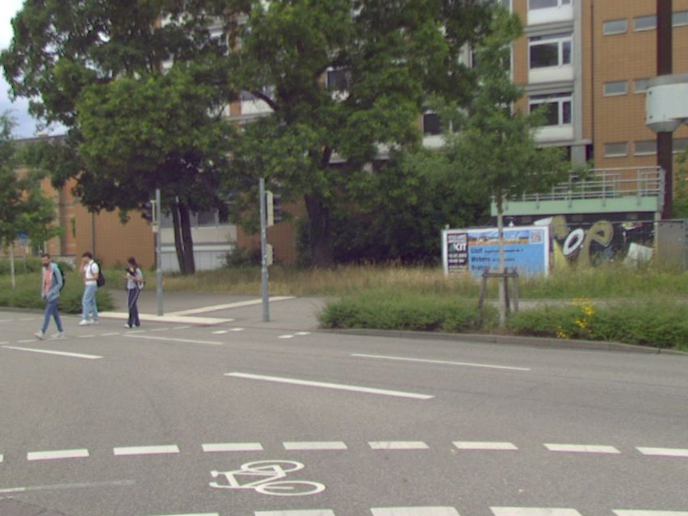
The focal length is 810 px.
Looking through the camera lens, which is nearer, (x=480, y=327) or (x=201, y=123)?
(x=480, y=327)

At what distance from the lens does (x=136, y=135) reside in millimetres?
27012

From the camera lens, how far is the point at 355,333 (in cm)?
1743

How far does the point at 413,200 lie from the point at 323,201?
3.16m

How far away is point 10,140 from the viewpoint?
27.8 meters

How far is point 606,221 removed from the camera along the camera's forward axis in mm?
25406

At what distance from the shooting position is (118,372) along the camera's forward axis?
11522 millimetres

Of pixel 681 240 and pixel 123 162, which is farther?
pixel 123 162

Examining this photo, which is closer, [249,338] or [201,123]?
[249,338]

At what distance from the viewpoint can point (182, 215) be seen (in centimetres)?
3520

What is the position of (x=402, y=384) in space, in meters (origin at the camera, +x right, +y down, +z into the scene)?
(0.73, 1.60, 10.67)

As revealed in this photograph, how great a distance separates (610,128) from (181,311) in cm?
3512

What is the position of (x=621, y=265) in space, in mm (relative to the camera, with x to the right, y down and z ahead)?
(7689, 205, 23955)

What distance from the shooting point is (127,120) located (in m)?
27.3

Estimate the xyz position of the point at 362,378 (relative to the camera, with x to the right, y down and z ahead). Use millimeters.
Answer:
(221, 1612, 11189)

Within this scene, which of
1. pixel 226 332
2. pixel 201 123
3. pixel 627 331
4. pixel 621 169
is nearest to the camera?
pixel 627 331

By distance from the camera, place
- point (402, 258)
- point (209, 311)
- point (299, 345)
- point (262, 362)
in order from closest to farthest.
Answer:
point (262, 362), point (299, 345), point (209, 311), point (402, 258)

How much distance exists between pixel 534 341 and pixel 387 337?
2946mm

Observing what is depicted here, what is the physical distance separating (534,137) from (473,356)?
13.1 ft

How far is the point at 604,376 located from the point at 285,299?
637 inches

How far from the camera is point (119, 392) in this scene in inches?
380

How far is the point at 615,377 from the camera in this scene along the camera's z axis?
38.4 feet

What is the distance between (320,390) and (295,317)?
11.8 m
